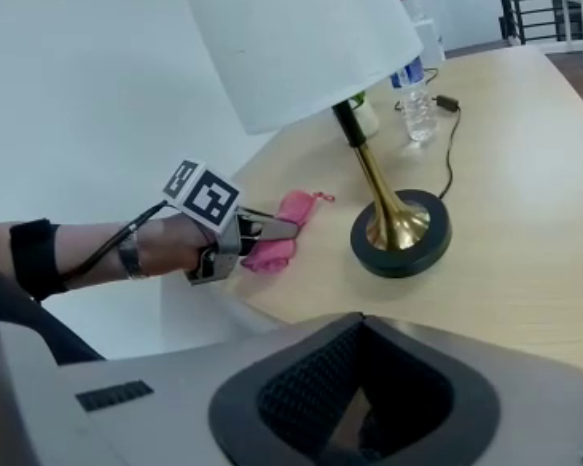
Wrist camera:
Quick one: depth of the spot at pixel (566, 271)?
13.3 cm.

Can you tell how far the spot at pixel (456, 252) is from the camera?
23.0 cm.

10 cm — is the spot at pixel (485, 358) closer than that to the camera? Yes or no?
Yes.

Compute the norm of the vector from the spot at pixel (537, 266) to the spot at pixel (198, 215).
37.9 cm.

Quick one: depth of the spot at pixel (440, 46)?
126.3 cm.

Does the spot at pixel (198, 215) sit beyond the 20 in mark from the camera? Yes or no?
No.

